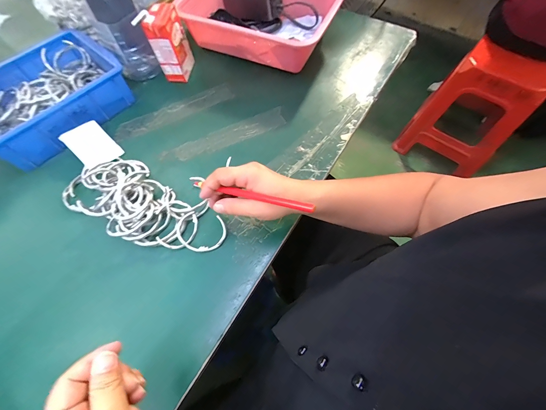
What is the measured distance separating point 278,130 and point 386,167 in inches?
40.66

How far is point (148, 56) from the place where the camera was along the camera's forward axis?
496mm

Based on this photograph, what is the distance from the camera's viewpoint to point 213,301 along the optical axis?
0.322 metres

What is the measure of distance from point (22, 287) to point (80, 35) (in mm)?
446

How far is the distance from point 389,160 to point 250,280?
1.182m

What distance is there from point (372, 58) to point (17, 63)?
0.663m

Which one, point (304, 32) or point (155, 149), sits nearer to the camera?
point (155, 149)

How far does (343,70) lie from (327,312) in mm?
462

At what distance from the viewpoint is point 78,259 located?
356mm

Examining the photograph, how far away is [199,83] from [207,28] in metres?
0.097

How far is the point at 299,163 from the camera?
0.412 meters

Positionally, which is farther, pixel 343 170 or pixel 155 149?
pixel 343 170

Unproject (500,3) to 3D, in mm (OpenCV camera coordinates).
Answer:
(667, -591, 729)

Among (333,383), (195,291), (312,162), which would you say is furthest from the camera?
(312,162)

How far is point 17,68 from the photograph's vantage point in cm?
44.6

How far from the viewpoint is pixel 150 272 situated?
1.116ft

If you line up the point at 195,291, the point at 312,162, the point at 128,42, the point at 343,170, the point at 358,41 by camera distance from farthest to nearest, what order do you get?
the point at 343,170
the point at 358,41
the point at 128,42
the point at 312,162
the point at 195,291

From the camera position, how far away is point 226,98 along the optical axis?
0.476 meters

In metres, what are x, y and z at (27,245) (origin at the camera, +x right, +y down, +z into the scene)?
(-0.368, 0.061, 0.371)

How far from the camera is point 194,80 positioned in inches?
19.80

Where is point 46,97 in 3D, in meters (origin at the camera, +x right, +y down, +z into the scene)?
(-0.369, -0.174, 0.404)

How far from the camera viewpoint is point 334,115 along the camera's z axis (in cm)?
45.3

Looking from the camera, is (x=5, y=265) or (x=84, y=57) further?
(x=84, y=57)
